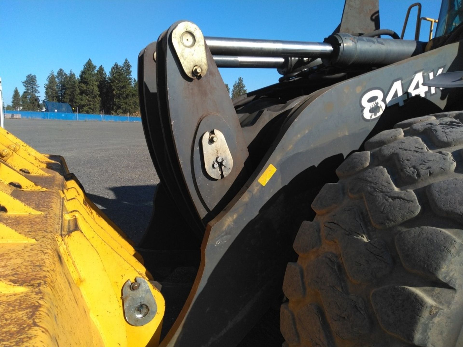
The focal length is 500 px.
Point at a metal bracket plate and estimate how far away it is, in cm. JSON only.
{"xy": [190, 49], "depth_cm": 322.0}
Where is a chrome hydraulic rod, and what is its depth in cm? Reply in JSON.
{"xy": [268, 48], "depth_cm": 357.9}
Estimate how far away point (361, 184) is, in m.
3.01
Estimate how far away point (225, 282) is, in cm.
323.8
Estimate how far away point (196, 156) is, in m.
3.27
